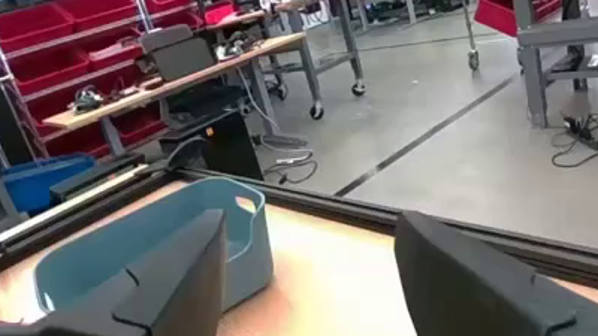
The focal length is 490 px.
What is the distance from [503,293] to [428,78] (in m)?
4.295

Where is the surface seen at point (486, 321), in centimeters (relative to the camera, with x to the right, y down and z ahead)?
(2.7, 2.2, 7.4)

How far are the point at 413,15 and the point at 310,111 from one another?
2.293 meters

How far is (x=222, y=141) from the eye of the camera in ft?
8.676

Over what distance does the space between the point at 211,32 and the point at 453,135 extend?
1669mm

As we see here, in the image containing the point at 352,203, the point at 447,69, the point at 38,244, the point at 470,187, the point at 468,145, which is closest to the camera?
the point at 352,203

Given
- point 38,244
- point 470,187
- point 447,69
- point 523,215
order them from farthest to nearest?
1. point 447,69
2. point 470,187
3. point 523,215
4. point 38,244

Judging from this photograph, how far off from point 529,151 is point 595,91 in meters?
0.860

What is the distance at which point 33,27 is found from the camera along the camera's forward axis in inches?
116.48

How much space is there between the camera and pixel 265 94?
3.473m

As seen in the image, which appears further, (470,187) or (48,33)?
(48,33)

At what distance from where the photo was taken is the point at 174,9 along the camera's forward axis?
11.148 ft

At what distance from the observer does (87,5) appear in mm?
3128

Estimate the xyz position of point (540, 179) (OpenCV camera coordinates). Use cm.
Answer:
(106.6, 4.9, 222.7)

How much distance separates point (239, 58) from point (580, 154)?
1.848 m

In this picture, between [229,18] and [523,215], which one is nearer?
[523,215]

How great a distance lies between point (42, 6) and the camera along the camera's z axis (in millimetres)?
2960

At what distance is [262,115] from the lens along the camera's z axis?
352.5cm

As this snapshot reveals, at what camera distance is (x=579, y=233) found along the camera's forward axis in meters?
1.811

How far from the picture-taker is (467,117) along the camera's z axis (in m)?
3.171

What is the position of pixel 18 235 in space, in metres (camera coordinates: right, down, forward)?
(-0.429, 0.103, 0.713)

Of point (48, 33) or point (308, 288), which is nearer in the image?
point (308, 288)

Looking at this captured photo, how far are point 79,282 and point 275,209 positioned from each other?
24.8 cm
